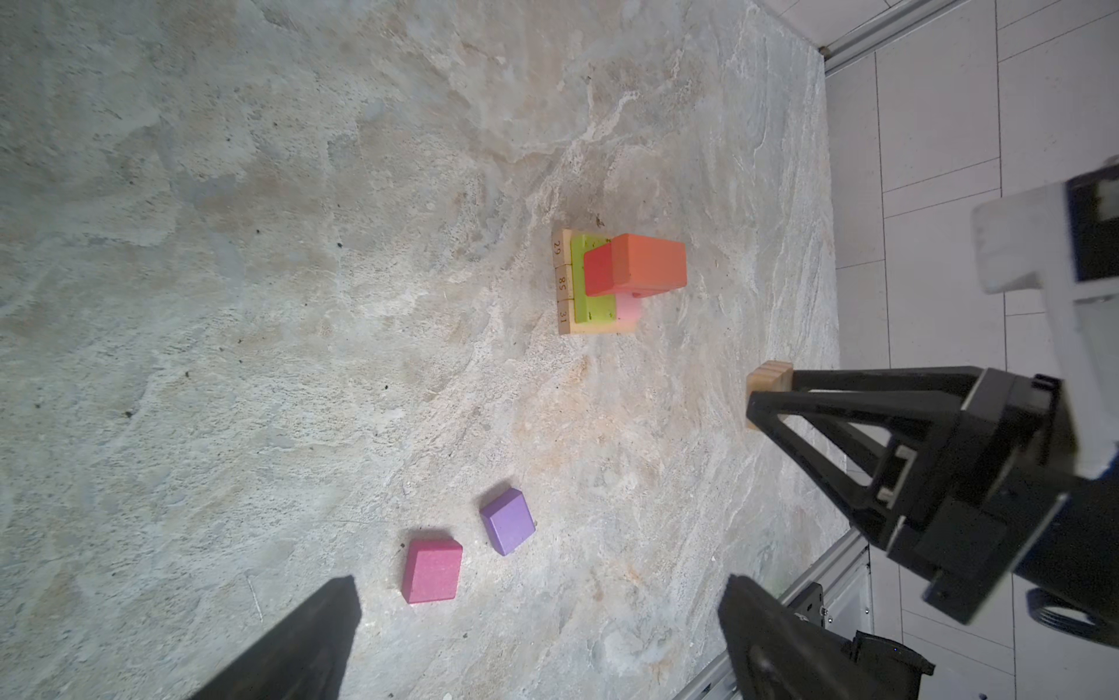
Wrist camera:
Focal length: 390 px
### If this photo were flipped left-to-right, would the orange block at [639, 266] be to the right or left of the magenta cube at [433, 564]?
left

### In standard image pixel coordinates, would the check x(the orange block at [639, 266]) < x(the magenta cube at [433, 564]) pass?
no

